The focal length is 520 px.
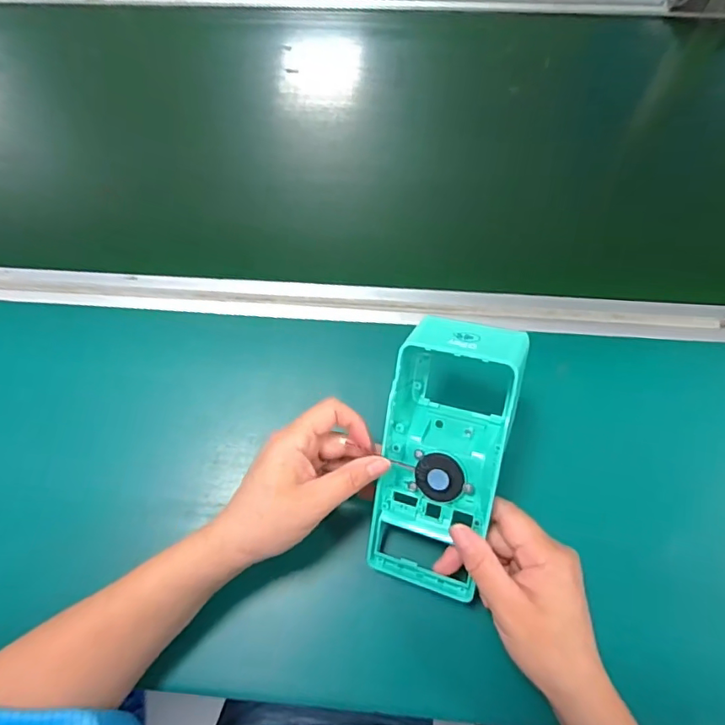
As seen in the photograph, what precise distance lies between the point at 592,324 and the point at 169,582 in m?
0.404

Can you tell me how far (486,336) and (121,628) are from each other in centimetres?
29.6

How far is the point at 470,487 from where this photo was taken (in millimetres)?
359

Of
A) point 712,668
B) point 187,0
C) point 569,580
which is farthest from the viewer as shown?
point 187,0

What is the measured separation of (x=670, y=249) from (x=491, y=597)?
1.053 m

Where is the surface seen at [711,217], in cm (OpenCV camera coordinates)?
(70.2, -29.0, 104.5)

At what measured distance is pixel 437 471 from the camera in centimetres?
36.4

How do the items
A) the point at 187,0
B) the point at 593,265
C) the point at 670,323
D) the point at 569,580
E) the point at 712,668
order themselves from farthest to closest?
the point at 593,265 → the point at 187,0 → the point at 712,668 → the point at 670,323 → the point at 569,580

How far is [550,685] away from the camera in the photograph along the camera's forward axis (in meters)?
0.315

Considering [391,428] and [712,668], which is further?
[712,668]

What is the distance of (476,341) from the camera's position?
0.346 metres

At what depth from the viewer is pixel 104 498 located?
752 mm

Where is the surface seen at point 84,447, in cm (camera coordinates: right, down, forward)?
(-39.2, 11.9, 73.4)

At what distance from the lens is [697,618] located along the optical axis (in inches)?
22.21

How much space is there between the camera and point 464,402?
18.24 inches

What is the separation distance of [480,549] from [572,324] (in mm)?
244

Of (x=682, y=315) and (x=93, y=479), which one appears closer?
(x=682, y=315)

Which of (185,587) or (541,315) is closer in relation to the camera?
(185,587)

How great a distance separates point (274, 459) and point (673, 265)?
1.096 metres

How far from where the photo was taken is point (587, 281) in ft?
4.100

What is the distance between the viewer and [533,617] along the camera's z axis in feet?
1.030

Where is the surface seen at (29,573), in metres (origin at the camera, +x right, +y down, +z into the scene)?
(-0.438, 0.278, 0.686)

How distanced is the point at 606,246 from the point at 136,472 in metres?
1.077
